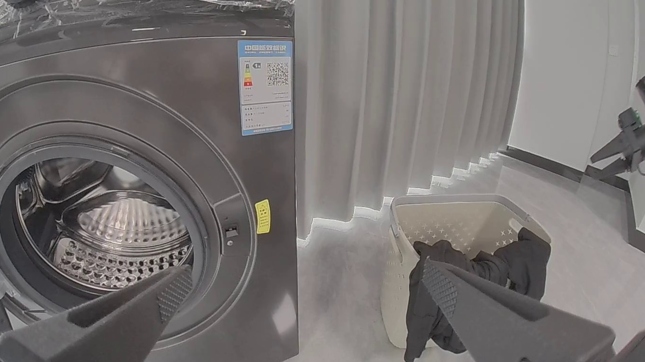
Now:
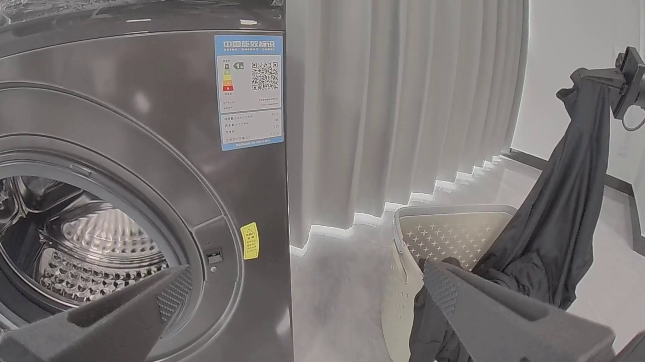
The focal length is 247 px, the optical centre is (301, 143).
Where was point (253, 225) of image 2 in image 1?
[266, 202]
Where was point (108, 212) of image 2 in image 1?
[122, 202]
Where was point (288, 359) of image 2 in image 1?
[294, 340]
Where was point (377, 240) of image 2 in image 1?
[376, 232]
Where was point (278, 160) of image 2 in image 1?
[288, 149]
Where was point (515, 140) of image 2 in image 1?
[512, 138]
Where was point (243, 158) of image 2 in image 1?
[259, 143]
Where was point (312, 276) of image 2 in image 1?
[315, 266]
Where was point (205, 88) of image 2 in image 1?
[230, 83]
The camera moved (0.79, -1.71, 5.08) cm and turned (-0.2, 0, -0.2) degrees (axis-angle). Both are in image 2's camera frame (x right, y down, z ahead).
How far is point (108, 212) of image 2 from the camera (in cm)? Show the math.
Match in image 1: (122, 202)
Lens distortion: too large to triangulate
Depth by eye ≈ 45.8 cm
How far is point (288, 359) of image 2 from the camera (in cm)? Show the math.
Match in image 1: (294, 340)
Lens distortion: too large to triangulate
Depth by eye ≈ 42.1 cm
